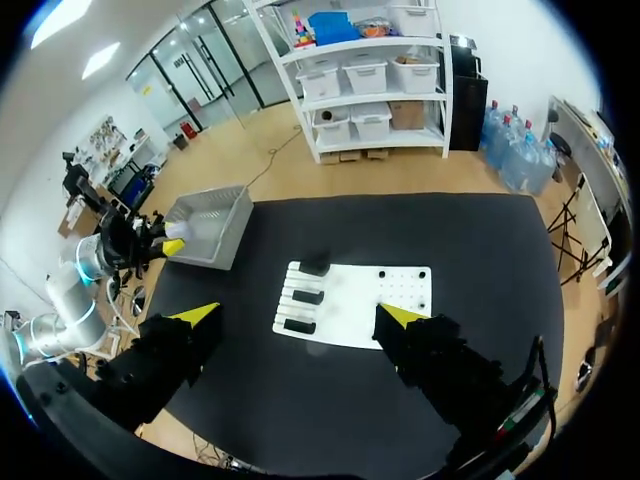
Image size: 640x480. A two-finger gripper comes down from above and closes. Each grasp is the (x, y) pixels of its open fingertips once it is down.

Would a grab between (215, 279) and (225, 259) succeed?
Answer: No

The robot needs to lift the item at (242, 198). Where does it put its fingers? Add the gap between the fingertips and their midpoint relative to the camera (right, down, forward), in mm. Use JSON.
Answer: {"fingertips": [[198, 273], [207, 255]], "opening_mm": 53, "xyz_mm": [-268, 80, 498]}

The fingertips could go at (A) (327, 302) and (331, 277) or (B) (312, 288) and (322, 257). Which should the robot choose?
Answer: B

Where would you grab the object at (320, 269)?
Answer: [[311, 288], [322, 257]]

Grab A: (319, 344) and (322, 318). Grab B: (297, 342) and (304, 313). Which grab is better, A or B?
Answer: B

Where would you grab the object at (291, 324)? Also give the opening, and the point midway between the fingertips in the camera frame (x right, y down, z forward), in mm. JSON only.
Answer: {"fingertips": [[299, 338], [303, 317]], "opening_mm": 42, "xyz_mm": [-10, 176, 368]}

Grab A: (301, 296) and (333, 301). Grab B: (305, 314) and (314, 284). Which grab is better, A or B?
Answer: B

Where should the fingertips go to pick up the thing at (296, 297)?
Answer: [[308, 309], [311, 289]]

